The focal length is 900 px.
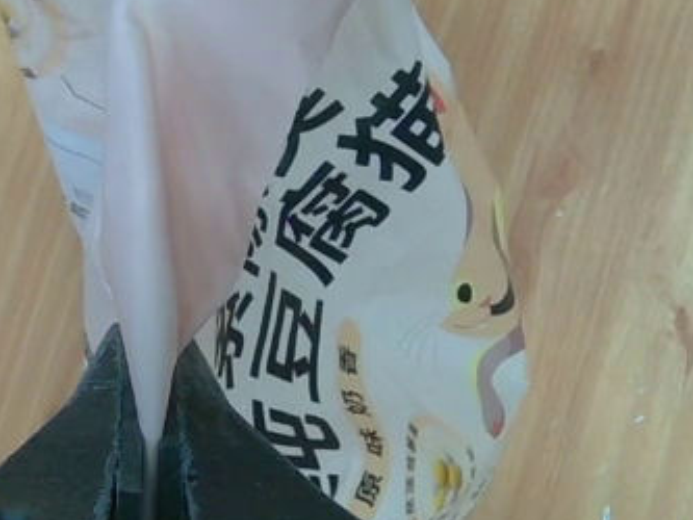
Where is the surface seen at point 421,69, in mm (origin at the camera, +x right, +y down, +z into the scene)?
(16, -44, 216)

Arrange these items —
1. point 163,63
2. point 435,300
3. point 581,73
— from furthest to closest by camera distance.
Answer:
1. point 581,73
2. point 435,300
3. point 163,63

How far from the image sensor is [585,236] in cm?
37.6

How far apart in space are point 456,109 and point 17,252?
268 millimetres

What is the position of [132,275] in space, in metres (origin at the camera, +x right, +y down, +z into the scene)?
(-0.027, 0.002, 0.112)

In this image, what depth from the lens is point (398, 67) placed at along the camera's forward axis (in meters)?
0.211

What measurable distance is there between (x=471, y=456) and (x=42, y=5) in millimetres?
166

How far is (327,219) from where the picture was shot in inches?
8.58

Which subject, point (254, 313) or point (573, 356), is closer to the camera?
point (254, 313)

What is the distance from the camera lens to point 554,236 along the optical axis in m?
0.377

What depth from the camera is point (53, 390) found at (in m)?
0.405

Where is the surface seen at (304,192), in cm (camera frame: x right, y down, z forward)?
(-1.0, -1.6, 21.0)

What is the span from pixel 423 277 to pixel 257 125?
126 mm

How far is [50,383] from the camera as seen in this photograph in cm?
40.6

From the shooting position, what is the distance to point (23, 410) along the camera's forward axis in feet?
1.331

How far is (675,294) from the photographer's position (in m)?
0.366

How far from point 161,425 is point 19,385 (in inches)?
13.33

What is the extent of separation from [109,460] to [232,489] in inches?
0.54

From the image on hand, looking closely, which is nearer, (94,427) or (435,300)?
(94,427)

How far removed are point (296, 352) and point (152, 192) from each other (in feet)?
0.357

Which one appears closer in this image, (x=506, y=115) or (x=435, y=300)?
(x=435, y=300)

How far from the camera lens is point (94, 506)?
76 mm

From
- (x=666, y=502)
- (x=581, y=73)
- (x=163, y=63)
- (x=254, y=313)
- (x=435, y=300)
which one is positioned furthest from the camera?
(x=581, y=73)
